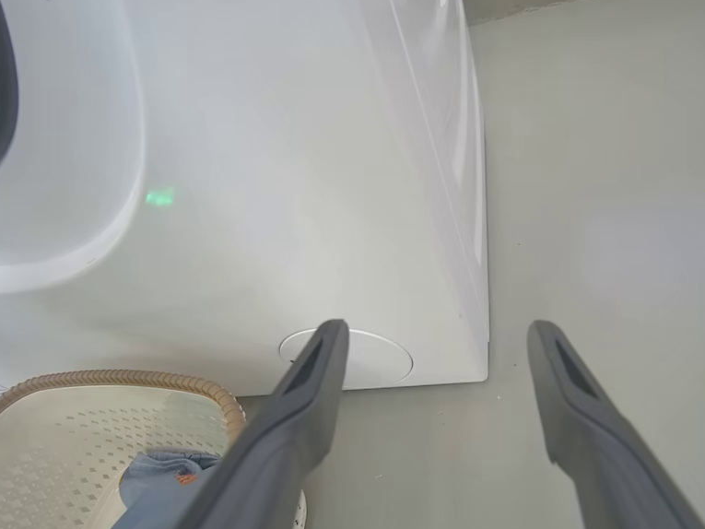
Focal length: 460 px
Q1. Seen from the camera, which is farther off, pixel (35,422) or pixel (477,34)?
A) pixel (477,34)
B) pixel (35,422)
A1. A

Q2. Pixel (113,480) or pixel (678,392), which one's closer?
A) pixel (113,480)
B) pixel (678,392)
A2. B

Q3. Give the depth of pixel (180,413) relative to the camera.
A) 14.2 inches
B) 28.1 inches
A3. A

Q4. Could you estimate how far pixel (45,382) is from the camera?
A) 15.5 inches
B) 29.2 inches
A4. A

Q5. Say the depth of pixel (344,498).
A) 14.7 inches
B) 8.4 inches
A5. A

